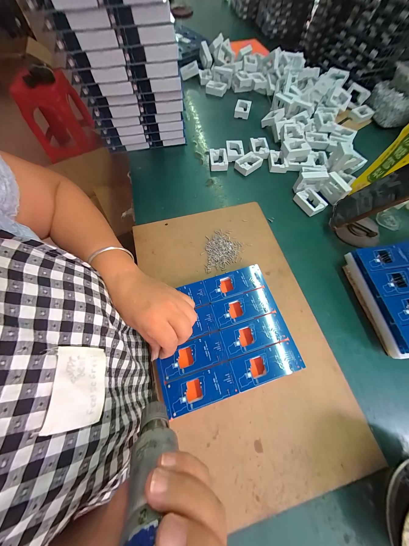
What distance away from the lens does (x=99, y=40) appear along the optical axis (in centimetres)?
27.8

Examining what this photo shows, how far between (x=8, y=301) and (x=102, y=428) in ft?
0.412

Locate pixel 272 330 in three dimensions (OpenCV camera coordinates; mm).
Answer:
(99, 84, 255)

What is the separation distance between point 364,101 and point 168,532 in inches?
33.08

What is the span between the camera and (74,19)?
0.256m

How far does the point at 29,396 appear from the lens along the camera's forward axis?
0.399 ft

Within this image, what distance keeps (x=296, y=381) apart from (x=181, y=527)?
218 mm

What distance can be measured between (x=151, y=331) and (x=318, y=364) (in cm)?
24.5

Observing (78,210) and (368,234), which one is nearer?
(78,210)

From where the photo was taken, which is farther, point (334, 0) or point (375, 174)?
point (334, 0)

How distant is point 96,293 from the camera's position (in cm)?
18.5

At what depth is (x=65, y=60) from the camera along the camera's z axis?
285mm

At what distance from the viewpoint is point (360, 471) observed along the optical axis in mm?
215

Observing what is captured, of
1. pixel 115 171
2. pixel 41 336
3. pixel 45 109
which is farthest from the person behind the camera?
pixel 45 109

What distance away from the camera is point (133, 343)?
0.795 ft

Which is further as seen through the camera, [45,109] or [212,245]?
[45,109]

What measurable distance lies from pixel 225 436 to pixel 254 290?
0.195 m

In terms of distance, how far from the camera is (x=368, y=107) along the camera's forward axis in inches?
18.68

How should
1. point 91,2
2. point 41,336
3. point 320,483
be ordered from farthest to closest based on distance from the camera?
1. point 91,2
2. point 320,483
3. point 41,336

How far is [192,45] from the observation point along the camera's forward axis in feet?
1.976

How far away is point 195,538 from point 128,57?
1.777 feet

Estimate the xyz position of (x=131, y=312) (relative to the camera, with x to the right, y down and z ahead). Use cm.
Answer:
(-8.7, 4.7, 20.9)

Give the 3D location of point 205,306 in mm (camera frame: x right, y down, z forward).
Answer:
(2, 51, 268)
